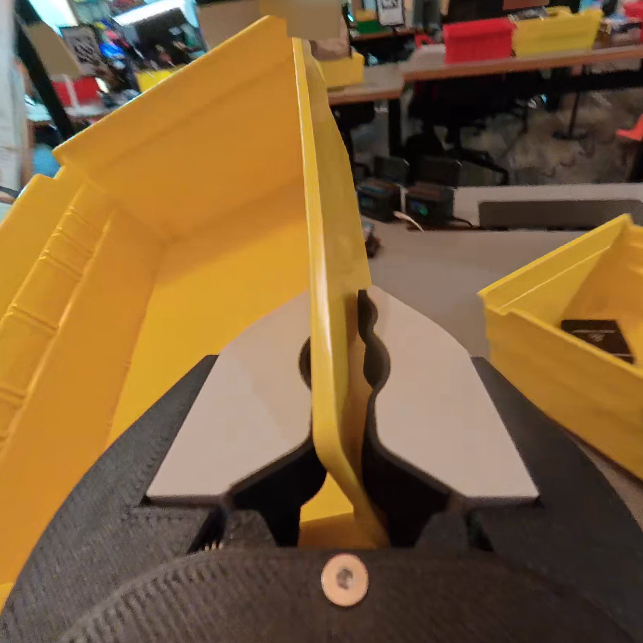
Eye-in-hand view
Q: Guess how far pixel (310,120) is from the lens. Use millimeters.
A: Approximately 155 mm
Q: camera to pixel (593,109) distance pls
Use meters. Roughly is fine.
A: Approximately 3.31 m
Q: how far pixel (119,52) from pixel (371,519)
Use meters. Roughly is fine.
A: Approximately 2.25 m
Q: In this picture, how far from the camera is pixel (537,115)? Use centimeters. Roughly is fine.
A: Approximately 342 cm
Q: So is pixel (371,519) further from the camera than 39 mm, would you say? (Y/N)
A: Y
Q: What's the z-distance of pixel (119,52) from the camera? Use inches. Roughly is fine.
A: Approximately 69 in
